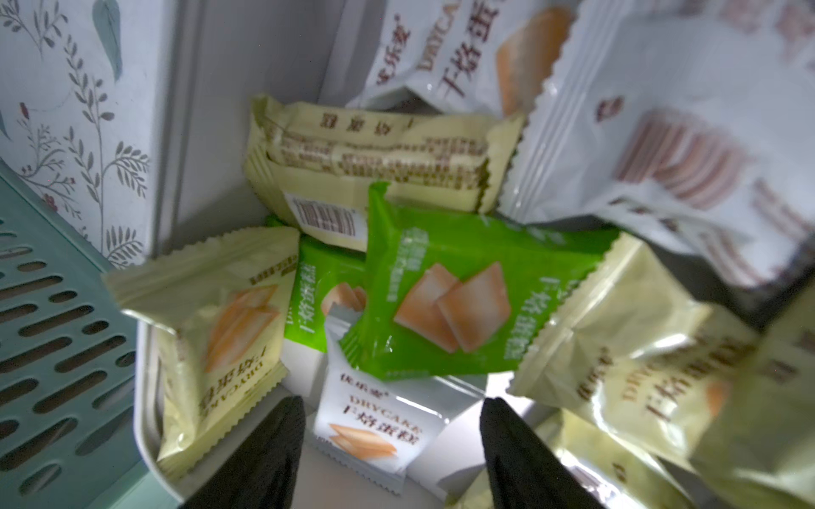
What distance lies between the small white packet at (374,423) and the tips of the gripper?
0.6 in
